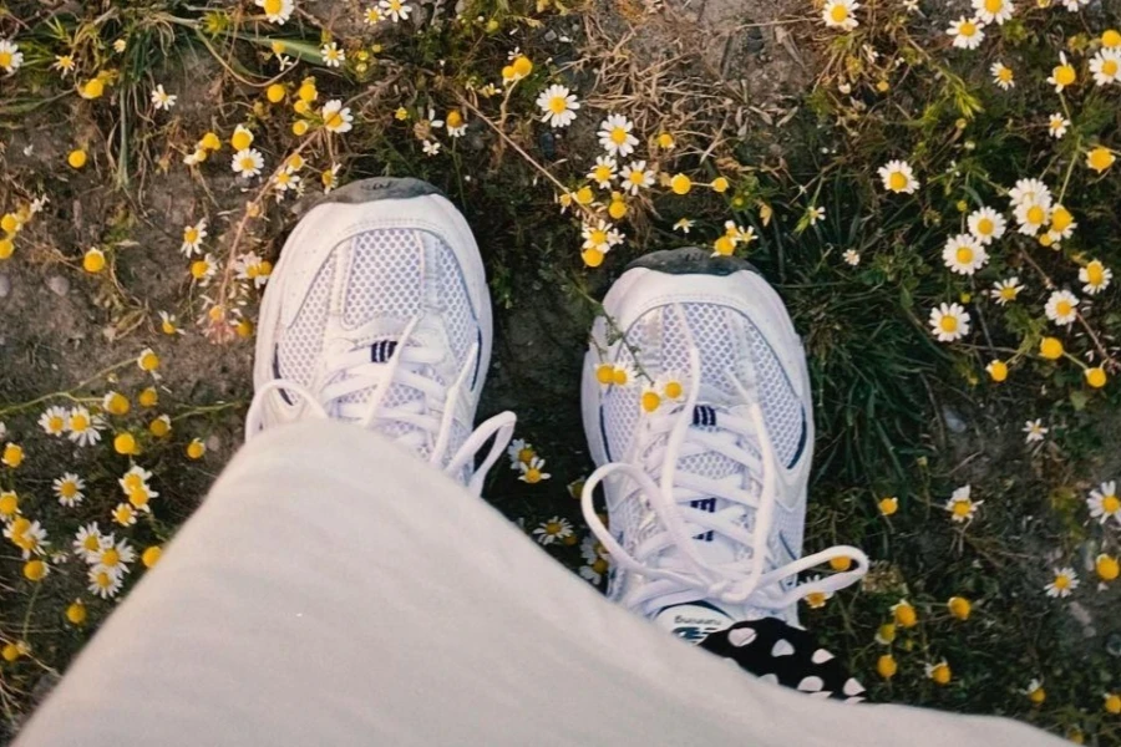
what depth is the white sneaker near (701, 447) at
About 71.0 centimetres
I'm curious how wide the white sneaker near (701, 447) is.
About 10.3 centimetres
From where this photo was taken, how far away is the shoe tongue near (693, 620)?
About 67.1 centimetres
